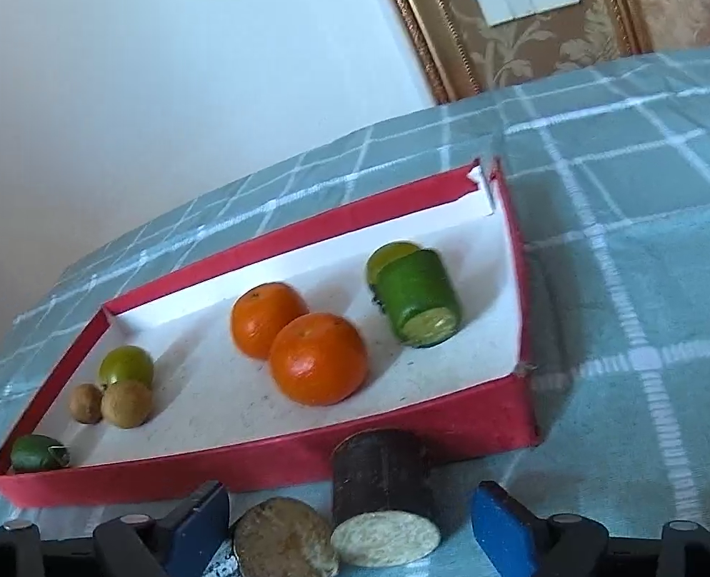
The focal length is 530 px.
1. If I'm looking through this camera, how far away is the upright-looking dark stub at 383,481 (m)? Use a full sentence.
The range from the camera to the upright-looking dark stub at 383,481 is 0.147 m.
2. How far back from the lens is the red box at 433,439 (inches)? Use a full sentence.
The red box at 433,439 is at a depth of 6.7 in.
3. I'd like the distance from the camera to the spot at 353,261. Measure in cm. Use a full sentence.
The depth of the spot at 353,261 is 33.5 cm.
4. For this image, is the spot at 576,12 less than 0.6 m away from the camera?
no
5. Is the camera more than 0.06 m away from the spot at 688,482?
yes
